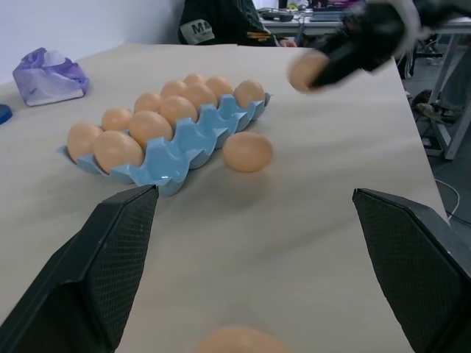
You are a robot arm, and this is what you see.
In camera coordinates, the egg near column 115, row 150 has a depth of 10.1 inches.
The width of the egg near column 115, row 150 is 1.5 inches.
